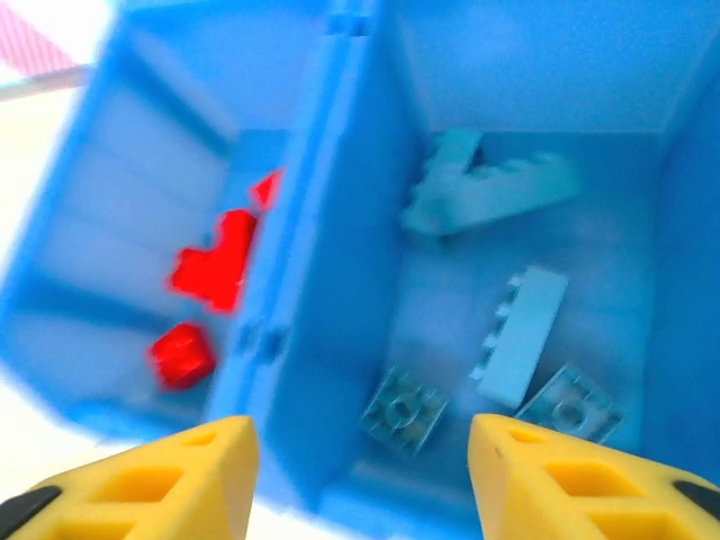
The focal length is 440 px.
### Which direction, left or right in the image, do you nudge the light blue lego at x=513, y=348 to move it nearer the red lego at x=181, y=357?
Left.

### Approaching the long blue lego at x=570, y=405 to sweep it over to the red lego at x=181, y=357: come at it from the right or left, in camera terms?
Right.

